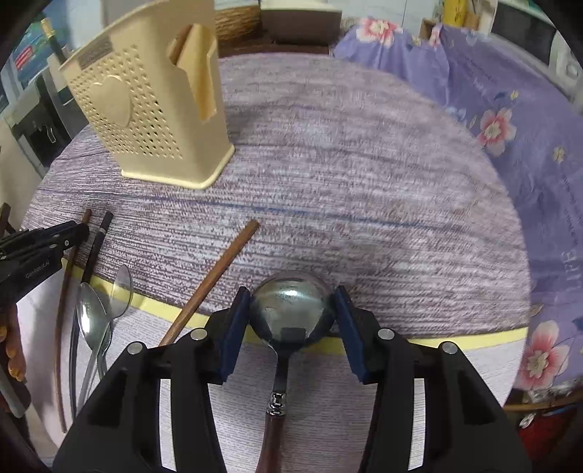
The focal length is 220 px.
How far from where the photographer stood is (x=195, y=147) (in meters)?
0.147

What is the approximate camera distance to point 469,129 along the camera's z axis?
1.521 ft

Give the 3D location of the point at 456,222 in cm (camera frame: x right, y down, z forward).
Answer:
(14.3, -1.1, 15.7)

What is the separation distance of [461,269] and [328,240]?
11.0 cm

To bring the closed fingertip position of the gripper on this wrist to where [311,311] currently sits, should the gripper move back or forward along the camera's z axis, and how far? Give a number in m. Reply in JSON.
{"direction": "back", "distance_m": 0.026}

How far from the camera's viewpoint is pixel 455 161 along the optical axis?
200 mm

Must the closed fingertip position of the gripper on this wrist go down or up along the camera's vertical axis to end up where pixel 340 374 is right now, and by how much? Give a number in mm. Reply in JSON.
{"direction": "down", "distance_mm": 44}

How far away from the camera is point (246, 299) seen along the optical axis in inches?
4.21

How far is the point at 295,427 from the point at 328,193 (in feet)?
0.552

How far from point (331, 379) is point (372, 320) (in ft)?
0.174

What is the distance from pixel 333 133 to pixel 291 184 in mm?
87

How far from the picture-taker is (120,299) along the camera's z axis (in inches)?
5.06

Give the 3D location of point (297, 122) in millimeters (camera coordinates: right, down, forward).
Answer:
(6, -125, 227)

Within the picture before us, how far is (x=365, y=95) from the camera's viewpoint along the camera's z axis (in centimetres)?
26.9

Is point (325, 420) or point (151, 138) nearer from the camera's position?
point (325, 420)

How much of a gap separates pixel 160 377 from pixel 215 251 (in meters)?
0.100

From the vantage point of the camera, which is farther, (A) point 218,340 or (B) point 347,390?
(B) point 347,390

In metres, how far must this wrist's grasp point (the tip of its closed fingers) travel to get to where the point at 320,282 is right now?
0.024

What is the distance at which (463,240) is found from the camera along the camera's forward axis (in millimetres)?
148

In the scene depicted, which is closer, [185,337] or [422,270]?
[185,337]

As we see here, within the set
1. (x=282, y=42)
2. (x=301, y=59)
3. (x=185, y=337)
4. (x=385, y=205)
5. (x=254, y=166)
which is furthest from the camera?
(x=282, y=42)

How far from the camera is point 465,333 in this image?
0.113 m

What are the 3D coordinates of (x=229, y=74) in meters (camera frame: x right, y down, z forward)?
(-0.117, -0.298, 0.324)

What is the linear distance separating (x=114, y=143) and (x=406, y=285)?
27.7cm

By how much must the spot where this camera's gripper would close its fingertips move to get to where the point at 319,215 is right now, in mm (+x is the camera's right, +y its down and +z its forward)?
(19, -51, 35)

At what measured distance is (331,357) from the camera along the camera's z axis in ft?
0.379

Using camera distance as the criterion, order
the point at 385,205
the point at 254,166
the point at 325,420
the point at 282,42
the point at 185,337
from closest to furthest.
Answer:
the point at 185,337 → the point at 325,420 → the point at 385,205 → the point at 254,166 → the point at 282,42
